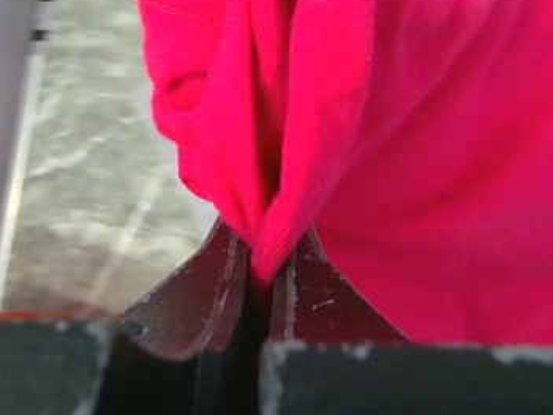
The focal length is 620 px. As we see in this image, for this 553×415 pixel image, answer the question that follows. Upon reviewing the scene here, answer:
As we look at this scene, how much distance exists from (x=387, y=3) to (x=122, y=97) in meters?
0.29

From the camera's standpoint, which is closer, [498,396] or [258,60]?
[498,396]

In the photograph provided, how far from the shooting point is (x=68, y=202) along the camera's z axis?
0.40 meters

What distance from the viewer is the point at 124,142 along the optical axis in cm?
39.3

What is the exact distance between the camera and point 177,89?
0.12 meters

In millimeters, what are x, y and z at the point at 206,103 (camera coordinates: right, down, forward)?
(-13, -20, 115)

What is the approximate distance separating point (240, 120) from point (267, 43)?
1.6 cm

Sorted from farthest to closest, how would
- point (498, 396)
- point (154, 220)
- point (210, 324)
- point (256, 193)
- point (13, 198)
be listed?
1. point (13, 198)
2. point (154, 220)
3. point (256, 193)
4. point (210, 324)
5. point (498, 396)

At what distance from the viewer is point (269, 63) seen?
0.12 metres

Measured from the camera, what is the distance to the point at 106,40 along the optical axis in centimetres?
40.4

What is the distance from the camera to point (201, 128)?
11.6cm

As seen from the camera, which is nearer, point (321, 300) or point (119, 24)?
point (321, 300)

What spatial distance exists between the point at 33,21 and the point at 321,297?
0.44m

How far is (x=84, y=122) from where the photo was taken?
404 millimetres

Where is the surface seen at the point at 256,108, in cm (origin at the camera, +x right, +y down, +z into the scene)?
(-0.4, -1.9, 11.4)

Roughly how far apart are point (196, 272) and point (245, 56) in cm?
4.1

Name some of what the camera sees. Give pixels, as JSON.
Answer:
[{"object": "crimson shirt", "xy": [428, 158]}]

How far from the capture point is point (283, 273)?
0.10 m
